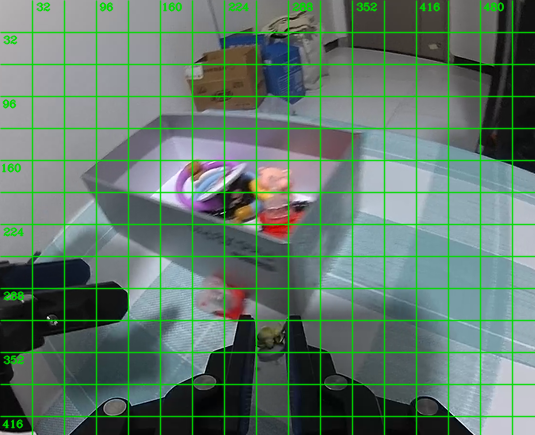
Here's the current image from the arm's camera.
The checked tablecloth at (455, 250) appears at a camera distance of 16.3 centimeters.
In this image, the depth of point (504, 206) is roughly 18.0 centimeters.
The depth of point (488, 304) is 13.0 centimeters.
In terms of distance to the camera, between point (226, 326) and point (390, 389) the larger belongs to point (226, 326).
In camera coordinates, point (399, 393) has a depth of 11.0 centimeters.
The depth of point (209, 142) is 24.1 centimeters.
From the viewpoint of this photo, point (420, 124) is 109.0 centimeters away.
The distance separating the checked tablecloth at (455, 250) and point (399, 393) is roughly 10.0 centimeters.
